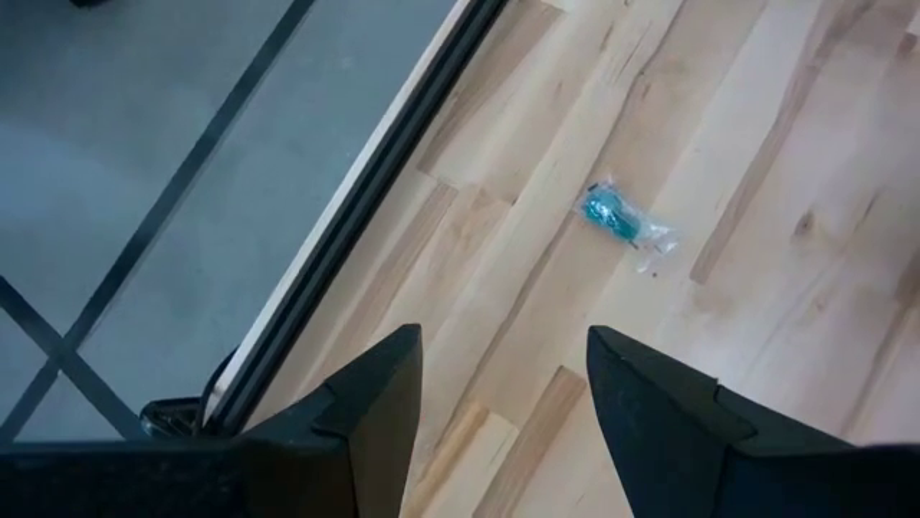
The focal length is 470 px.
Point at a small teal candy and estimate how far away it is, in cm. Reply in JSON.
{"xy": [605, 209], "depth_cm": 33.1}
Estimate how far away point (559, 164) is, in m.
0.351
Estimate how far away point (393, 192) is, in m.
0.378
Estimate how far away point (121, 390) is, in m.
1.394
